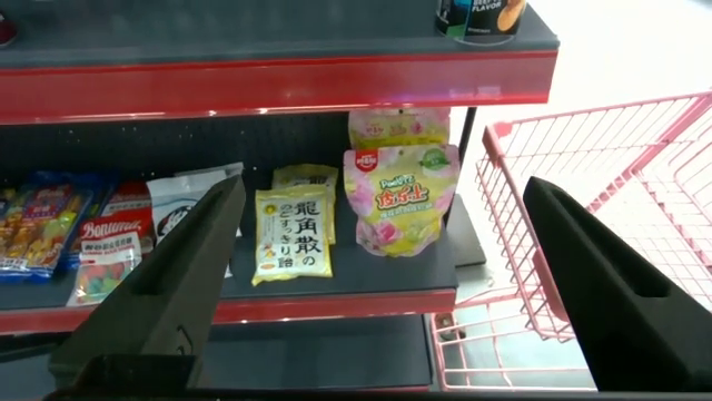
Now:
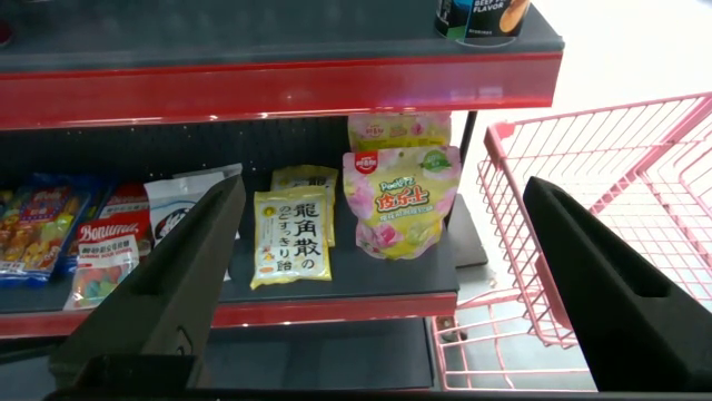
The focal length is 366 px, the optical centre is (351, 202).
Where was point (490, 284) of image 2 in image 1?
[488, 283]
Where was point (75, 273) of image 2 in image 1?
[77, 269]
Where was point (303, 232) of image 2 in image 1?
[303, 229]
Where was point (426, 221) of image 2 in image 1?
[426, 218]
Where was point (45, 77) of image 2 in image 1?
[56, 73]
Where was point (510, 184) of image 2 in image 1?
[507, 182]
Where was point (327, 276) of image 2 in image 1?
[328, 273]
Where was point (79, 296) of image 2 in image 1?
[82, 293]
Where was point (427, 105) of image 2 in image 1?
[427, 101]
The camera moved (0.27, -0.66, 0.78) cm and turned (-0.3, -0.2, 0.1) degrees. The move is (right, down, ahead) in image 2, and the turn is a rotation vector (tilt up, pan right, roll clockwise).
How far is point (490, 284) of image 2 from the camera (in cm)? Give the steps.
In image 1: (488, 283)
Lens distortion: small
With the camera's turn undone = (488, 283) rotated by (0.3, 0.2, -0.1) degrees = (489, 281)
Shift in y = 281 − 284 = -3 px, too small to triangulate
Estimated depth ≈ 117.3 cm
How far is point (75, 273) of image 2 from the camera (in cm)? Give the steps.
In image 1: (77, 269)
Lens distortion: small
With the camera's turn undone = (77, 269) rotated by (0.3, 0.2, -0.1) degrees = (79, 267)
Shift in y = 267 − 273 = -6 px, too small to triangulate
Estimated depth ≈ 62.2 cm
